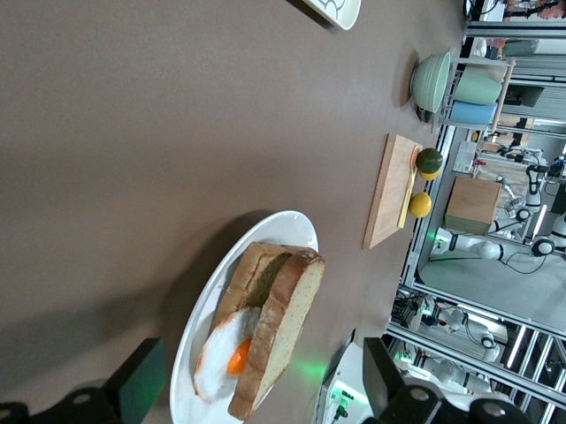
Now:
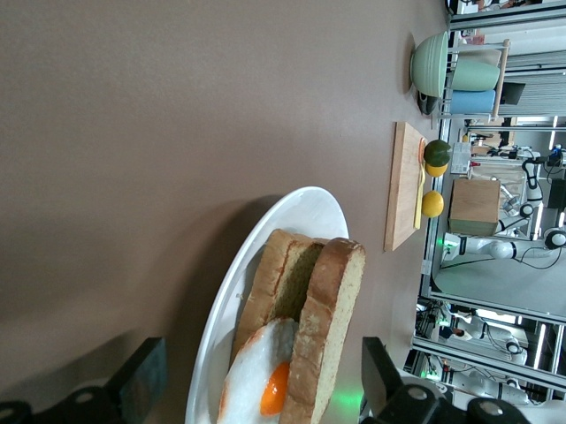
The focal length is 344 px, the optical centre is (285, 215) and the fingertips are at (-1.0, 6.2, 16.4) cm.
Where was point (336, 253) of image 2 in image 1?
[295, 265]
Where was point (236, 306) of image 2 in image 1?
[218, 294]
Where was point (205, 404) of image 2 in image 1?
[187, 362]
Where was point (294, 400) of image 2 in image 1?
[251, 366]
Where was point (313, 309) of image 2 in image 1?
[271, 305]
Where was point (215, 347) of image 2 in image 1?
[199, 323]
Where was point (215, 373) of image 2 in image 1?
[198, 340]
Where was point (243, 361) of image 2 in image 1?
[217, 335]
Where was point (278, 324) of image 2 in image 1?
[247, 311]
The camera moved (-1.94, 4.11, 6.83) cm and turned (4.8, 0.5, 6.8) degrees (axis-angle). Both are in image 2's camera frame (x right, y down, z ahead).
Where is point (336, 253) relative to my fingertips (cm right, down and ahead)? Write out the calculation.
In image 1: (295, 265)
Lens distortion: small
With the camera's turn undone = (295, 265) rotated by (-4.8, -0.5, -6.8) degrees = (300, 293)
Shift in y = 293 - 253 = 40 px
Pixels from centre = 293 - 215 = 78 px
Depth = (focal length × move down - pixels from centre × move ahead) / shift = (344 × 4.11 - 78 × 6.83) / 40 = (1413.84 - 532.74) / 40 = 881.1 / 40 = 22.0 cm
Right of the camera = (x - centre x) × depth / focal length = (336 - 285) × 22.0 / 344 = 3.3 cm
Down from the camera = (y - centre y) × depth / focal length = (253 - 215) × 22.0 / 344 = 2.4 cm
Offset = (right, down, depth) - fingertips = (3.3, 2.4, 22.0) - (-1.0, 6.2, 16.4) = (4.3, -3.8, 5.6) cm
Between the fingers? no
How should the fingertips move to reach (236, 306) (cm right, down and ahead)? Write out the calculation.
In image 1: (218, 294)
Lens distortion: small
With the camera's turn undone = (218, 294) rotated by (-4.8, -0.5, -6.8) degrees = (225, 333)
Shift in y = 333 - 306 = 27 px
Pixels from centre = 333 - 215 = 118 px
Depth = (focal length × move down - pixels from centre × move ahead) / shift = (344 × 4.11 - 118 × 6.83) / 27 = (1413.84 - 805.94) / 27 = 607.9 / 27 = 22.5 cm
Right of the camera = (x - centre x) × depth / focal length = (236 - 285) × 22.5 / 344 = -3.2 cm
Down from the camera = (y - centre y) × depth / focal length = (306 - 215) × 22.5 / 344 = 6.0 cm
Offset = (right, down, depth) - fingertips = (-3.2, 6.0, 22.5) - (-1.0, 6.2, 16.4) = (-2.2, -0.2, 6.1) cm
Between the fingers? no
